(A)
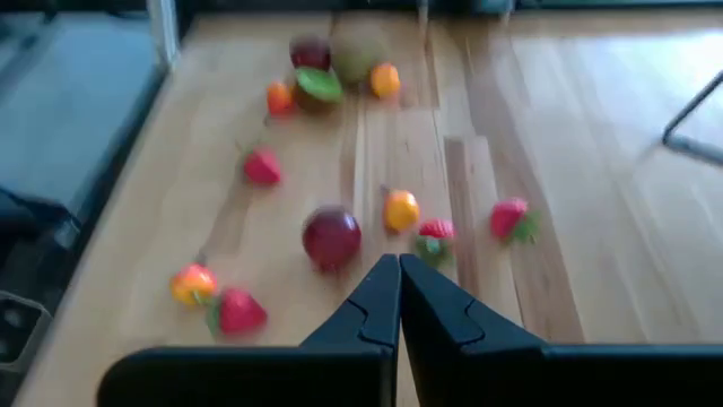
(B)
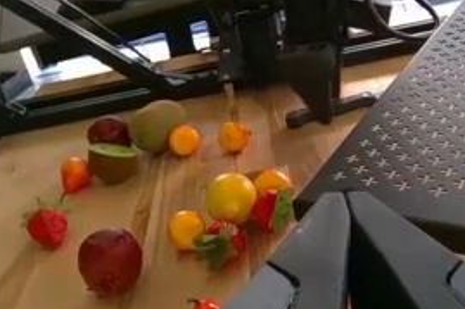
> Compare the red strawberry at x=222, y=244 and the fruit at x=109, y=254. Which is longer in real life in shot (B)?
The fruit
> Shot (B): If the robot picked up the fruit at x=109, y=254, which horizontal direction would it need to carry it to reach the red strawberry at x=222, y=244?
Right
